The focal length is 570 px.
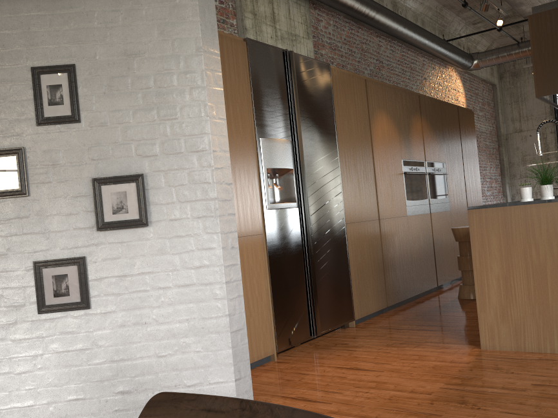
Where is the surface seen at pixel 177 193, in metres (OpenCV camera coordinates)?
(-0.67, -0.10, 3.74)

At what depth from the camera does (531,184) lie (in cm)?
1542

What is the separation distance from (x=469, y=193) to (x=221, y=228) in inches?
298

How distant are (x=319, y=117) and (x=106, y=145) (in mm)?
3083

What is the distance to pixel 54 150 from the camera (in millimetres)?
3668

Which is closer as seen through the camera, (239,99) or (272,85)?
(239,99)

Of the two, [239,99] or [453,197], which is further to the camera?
[453,197]

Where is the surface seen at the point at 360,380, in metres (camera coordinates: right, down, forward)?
(0.63, 1.33, 4.42)

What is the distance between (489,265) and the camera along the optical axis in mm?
4976

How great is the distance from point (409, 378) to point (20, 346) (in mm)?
2796

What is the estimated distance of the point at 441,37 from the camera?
40.2 feet

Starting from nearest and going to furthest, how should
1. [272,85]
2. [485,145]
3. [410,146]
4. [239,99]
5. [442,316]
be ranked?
[239,99]
[272,85]
[442,316]
[410,146]
[485,145]

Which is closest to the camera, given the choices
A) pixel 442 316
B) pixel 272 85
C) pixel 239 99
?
pixel 239 99

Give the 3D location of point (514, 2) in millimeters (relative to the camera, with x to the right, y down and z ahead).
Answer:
(4062, -3571, 10042)

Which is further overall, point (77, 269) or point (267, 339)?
point (267, 339)

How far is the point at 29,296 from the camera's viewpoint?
3.63 m

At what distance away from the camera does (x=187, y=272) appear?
3728 millimetres

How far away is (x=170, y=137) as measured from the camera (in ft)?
12.3

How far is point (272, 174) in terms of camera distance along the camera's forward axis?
563cm

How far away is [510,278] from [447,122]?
209 inches

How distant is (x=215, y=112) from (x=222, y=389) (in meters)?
1.83

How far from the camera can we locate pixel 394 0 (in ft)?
33.9

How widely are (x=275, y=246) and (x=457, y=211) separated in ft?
17.3
